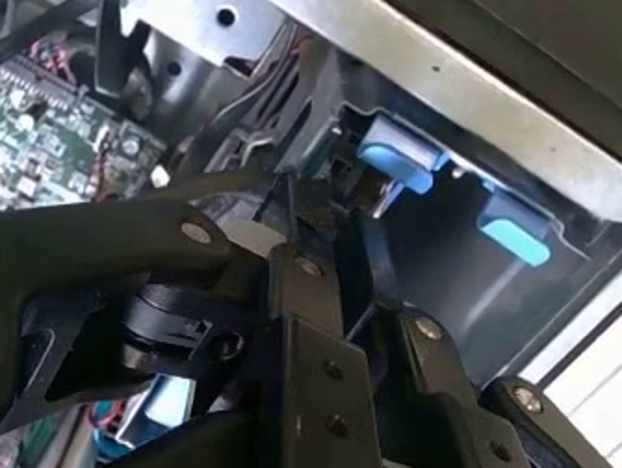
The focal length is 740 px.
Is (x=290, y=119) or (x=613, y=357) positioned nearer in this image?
(x=290, y=119)

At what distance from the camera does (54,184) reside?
306mm

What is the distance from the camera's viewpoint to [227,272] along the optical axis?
0.112 m

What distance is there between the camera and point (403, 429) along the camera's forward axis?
0.340 feet

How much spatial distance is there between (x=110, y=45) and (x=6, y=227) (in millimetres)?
126

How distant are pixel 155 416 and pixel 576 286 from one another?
0.346 feet

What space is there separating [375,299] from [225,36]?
0.104 metres

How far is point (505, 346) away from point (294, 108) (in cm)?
8.0

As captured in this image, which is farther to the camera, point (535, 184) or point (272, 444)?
point (535, 184)

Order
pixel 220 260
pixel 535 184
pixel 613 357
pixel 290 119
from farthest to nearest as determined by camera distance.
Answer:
pixel 613 357 > pixel 290 119 > pixel 535 184 > pixel 220 260

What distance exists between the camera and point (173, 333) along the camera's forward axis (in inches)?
4.32

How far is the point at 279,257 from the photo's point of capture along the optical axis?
11.8 cm

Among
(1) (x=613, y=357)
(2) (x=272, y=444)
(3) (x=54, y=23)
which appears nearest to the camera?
(2) (x=272, y=444)

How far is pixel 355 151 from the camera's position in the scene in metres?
0.156

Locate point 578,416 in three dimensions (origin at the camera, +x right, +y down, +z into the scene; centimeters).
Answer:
(14.1, 9.7, 38.7)

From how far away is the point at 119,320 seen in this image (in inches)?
4.16

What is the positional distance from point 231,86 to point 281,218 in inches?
6.98

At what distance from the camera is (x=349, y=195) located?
0.163m

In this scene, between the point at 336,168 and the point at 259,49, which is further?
the point at 259,49

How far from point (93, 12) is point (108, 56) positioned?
0.080 m

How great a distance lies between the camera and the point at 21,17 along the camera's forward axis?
0.923 ft

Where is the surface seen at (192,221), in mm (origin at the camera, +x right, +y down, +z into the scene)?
(-18, -2, 111)

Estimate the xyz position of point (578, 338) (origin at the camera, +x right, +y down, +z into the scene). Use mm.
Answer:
(59, 23, 161)
